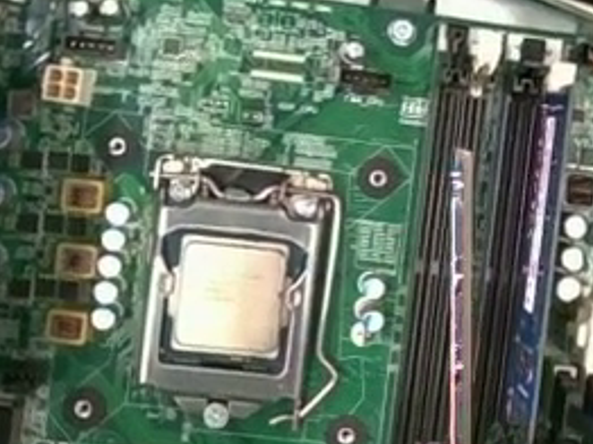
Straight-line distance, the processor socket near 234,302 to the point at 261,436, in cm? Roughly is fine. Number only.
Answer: 4
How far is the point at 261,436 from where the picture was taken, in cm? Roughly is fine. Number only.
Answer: 27
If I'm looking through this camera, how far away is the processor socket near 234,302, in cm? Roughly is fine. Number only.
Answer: 26
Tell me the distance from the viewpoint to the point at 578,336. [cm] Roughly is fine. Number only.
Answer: 24
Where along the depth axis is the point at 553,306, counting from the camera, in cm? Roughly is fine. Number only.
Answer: 26
